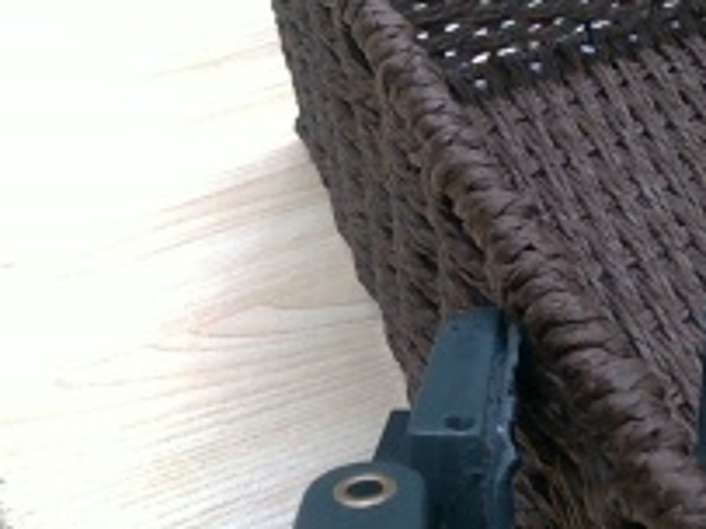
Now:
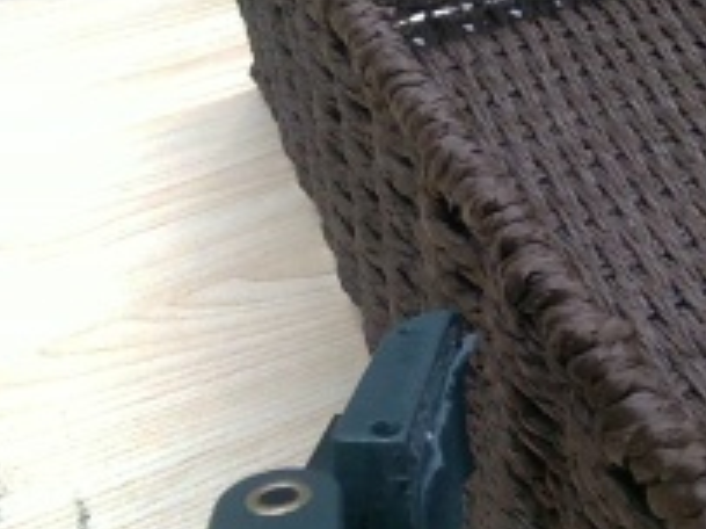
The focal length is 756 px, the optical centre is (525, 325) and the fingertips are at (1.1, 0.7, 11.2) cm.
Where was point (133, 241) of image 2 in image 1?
[158, 260]
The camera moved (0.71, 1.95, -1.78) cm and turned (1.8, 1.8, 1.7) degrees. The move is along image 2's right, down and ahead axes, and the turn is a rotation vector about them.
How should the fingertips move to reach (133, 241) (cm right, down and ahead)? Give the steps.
In image 1: (158, 260)
Lens distortion: small
Corrected for the turn = (158, 260) rotated by (-1.8, -1.8, -1.7) degrees = (128, 294)
Parallax in y = 294 − 241 = 53 px
Pixels from centre = 294 − 325 = -31 px
Depth = (focal length × move down − pixels from centre × move ahead) / parallax = (756 × 1.95 − (-31) × (-1.78)) / 53 = (1474.2 − 55.18) / 53 = 1419.02 / 53 = 26.8 cm
Right of the camera = (x − centre x) × depth / focal length = (133 − 525) × 26.8 / 756 = -13.9 cm
Down from the camera = (y − centre y) × depth / focal length = (241 − 325) × 26.8 / 756 = -3.0 cm
Offset = (right, down, depth) − fingertips = (-13.9, -3.0, 26.8) − (1.1, 0.7, 11.2) = (-15.0, -3.7, 15.6) cm
Would the fingertips close on that exact spot? no
